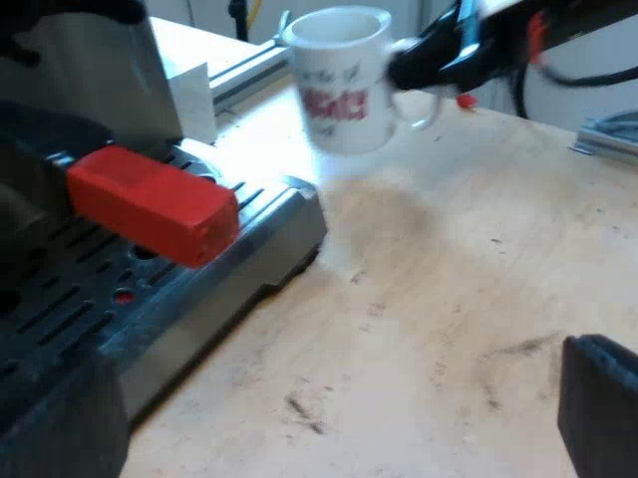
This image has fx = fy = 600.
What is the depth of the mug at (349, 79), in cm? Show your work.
Actual size ≈ 7.0 cm
Opposite edges: (296, 84), (385, 77)
Size in pixels = √((385 − 296)² + (84 − 77)²) = 89 px
Distance from the camera = focal length × actual size / size in pixels = 600 × 7.0 / 89 = 47.2 cm
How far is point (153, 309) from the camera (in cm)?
31.7
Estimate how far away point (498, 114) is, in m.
0.63
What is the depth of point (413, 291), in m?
0.42
